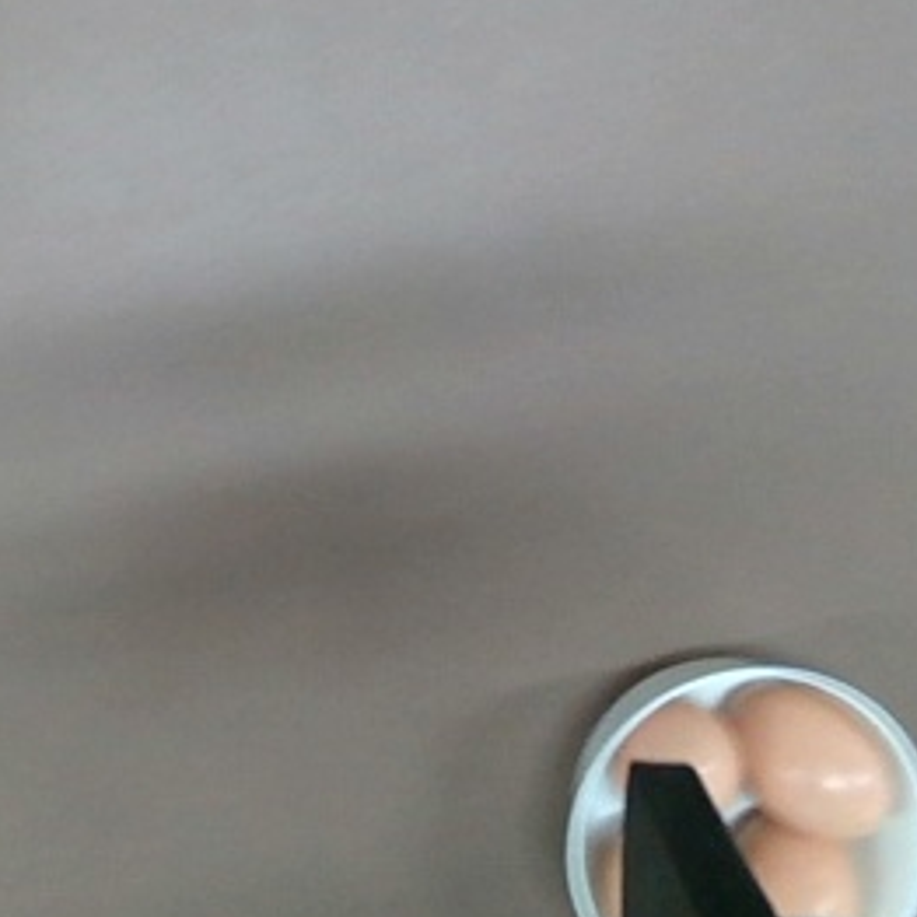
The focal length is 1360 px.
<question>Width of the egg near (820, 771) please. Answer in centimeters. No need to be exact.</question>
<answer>4</answer>
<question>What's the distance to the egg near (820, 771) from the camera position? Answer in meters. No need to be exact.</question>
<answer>0.44</answer>
